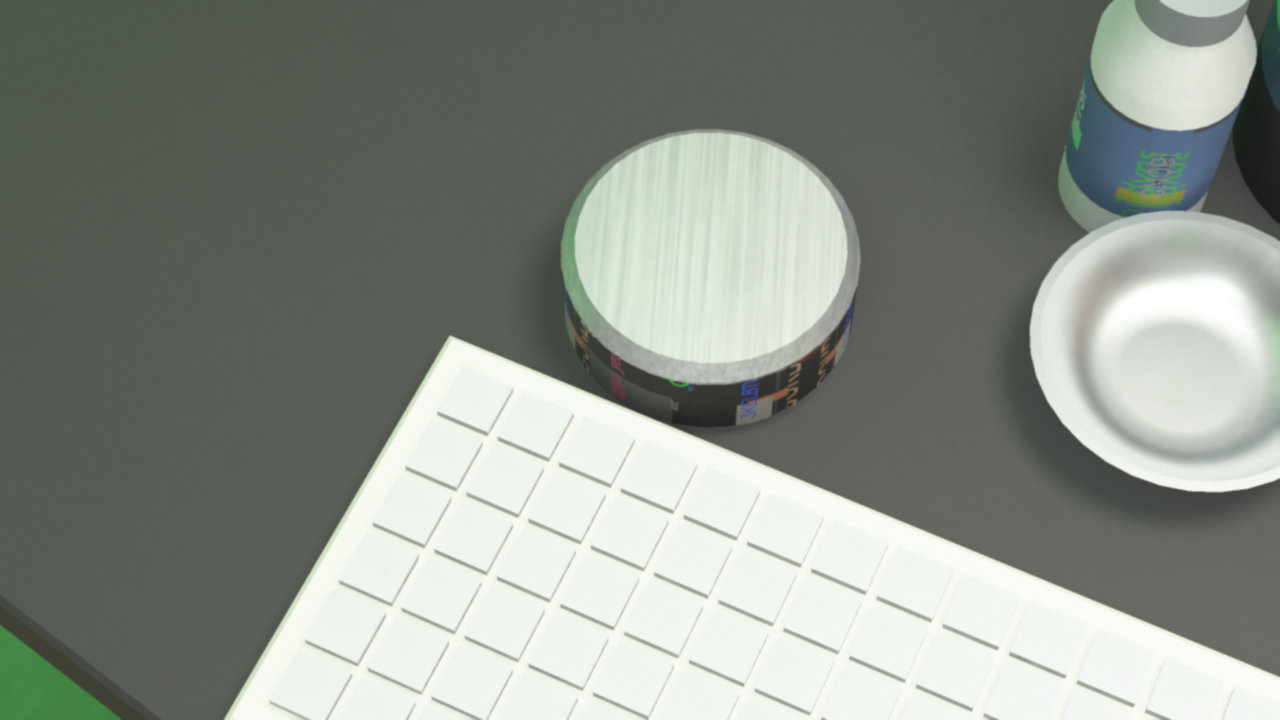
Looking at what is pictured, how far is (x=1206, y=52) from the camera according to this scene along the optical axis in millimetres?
634

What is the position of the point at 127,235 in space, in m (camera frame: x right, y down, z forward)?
(-0.154, -0.037, 0.709)

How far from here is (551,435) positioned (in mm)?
656

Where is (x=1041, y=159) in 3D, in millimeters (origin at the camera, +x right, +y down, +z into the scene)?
(123, -61, 721)

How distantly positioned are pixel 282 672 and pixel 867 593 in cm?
15.8

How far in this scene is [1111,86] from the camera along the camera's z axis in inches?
25.68

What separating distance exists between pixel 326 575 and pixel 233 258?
0.117m

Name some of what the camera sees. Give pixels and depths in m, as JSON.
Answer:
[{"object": "can", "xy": [709, 278], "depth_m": 0.660}]

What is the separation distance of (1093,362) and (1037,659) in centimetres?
10.1

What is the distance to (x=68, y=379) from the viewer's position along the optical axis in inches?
26.95

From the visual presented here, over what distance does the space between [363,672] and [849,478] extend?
14.8 centimetres

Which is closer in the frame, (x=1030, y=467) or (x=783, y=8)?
(x=1030, y=467)

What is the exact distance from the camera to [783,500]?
0.646 meters

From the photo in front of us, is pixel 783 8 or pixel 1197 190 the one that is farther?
pixel 783 8

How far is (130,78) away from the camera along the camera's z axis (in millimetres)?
738

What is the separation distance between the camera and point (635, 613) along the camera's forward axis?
629 millimetres

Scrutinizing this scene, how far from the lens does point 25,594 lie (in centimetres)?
65.1

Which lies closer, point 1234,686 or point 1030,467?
point 1234,686
